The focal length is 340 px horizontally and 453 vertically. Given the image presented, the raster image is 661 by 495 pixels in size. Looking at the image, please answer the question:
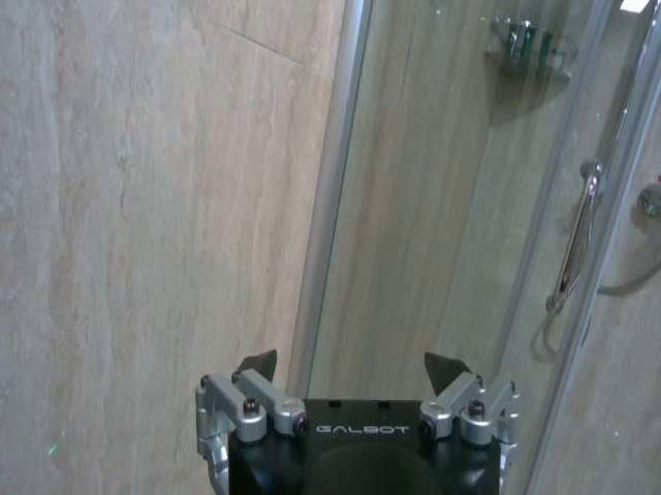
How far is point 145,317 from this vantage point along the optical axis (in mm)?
497

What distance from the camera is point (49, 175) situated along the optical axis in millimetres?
381

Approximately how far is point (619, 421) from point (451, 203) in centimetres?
95.9

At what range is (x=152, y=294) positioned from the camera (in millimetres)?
495

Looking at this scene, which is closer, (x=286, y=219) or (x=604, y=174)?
(x=604, y=174)

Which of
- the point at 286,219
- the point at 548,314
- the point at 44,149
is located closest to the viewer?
the point at 44,149

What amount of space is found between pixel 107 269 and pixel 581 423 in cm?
133.9

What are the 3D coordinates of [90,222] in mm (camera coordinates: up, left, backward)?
(26, 304, -419)

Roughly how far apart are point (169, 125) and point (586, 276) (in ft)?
1.85

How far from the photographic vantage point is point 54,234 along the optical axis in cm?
39.7

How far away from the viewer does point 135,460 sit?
0.55m

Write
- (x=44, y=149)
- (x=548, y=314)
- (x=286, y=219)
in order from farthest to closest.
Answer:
1. (x=286, y=219)
2. (x=548, y=314)
3. (x=44, y=149)

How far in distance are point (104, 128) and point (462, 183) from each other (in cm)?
48.5

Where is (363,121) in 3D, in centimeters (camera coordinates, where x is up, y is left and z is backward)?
(18.1, -5.2, -63.4)

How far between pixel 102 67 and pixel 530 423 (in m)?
0.65

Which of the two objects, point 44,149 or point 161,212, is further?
point 161,212

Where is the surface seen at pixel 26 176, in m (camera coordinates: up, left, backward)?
(0.059, 0.335, -0.368)

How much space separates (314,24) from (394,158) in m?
0.22

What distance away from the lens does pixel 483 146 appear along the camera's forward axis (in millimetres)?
496

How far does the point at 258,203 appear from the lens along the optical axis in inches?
23.13

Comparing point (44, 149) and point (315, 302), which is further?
point (315, 302)

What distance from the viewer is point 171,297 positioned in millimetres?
518

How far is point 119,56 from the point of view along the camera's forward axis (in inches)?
15.68
